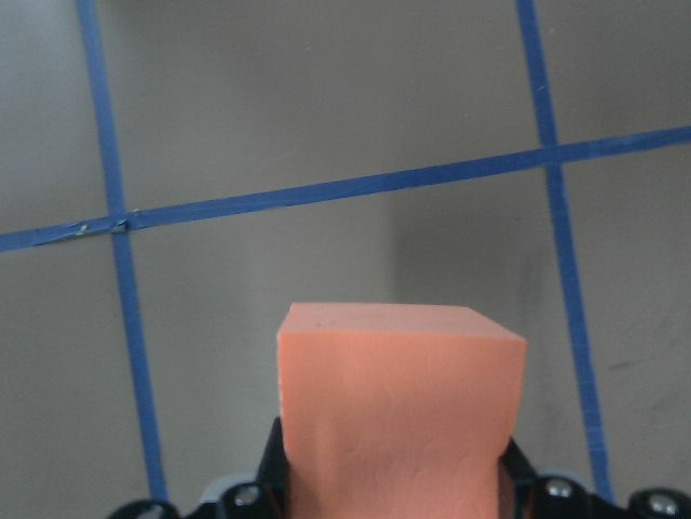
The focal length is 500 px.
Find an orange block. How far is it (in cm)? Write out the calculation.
Position in the image: (402, 394)
Edge pixels: (281, 411), (516, 411)
Span in the image = 516 - 281 = 235 px
True span ~ 5.8 cm
Depth = focal length * true span / span in the image = 500 * 5.8 / 235 = 12.3 cm
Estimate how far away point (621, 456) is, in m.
0.27
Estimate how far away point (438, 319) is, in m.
0.15
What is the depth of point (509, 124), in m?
0.27
